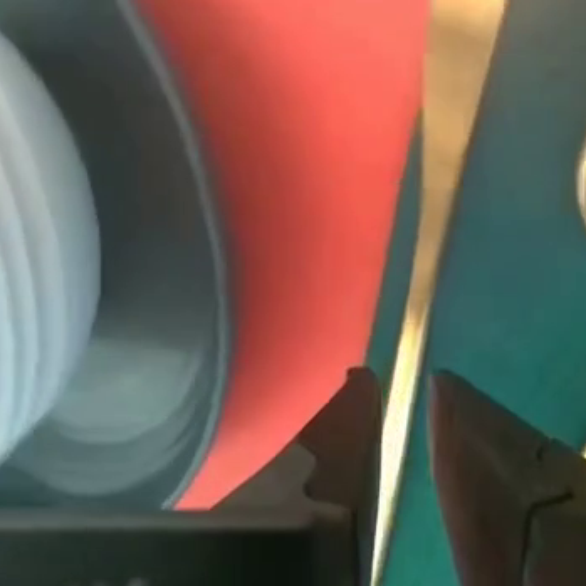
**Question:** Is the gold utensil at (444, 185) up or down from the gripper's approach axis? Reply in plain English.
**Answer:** It's up.

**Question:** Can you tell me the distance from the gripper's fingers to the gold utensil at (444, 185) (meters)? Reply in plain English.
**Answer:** 0.049 m from the fingertips.

